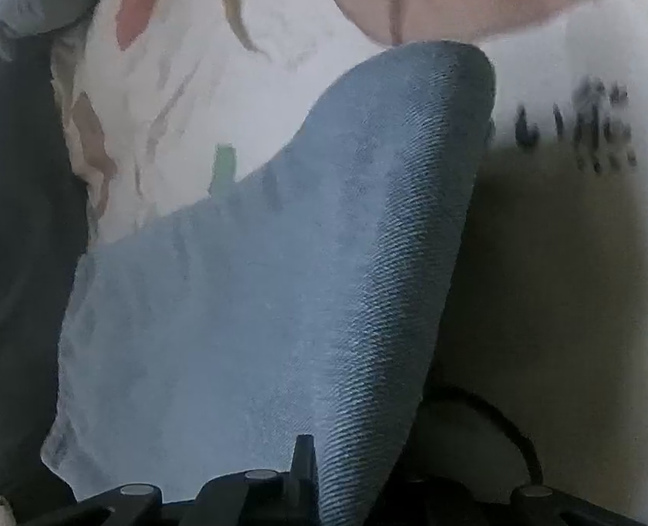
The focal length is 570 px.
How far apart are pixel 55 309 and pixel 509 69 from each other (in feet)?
2.11

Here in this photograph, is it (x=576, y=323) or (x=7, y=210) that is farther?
(x=7, y=210)

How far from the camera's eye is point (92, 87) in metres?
0.56

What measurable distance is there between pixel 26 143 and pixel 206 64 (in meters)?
0.36

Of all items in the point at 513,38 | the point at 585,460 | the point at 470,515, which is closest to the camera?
the point at 470,515

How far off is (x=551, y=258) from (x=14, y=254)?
0.66m

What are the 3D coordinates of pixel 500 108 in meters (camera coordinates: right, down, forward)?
(0.055, -0.050, 0.172)

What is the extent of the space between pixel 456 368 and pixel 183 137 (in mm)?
313

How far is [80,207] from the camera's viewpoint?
676 millimetres

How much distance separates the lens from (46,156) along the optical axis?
64.0 centimetres

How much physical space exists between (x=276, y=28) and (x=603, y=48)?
216 millimetres

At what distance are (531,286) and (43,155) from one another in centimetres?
64.3

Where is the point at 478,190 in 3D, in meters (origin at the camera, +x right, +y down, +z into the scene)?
(0.049, -0.023, 0.178)

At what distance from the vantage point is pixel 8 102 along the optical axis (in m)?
0.61

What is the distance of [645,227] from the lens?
0.416 feet

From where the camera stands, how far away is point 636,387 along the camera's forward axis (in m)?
0.12

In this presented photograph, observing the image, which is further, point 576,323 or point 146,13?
point 146,13

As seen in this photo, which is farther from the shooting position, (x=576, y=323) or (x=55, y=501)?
(x=55, y=501)

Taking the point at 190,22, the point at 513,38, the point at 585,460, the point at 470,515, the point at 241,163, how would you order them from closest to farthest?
1. the point at 470,515
2. the point at 585,460
3. the point at 513,38
4. the point at 241,163
5. the point at 190,22

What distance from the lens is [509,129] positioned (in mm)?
169

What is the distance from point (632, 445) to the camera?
123mm

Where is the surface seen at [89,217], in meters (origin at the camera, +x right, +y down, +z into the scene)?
(-0.294, -0.061, 0.679)

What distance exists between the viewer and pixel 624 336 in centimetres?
12.9
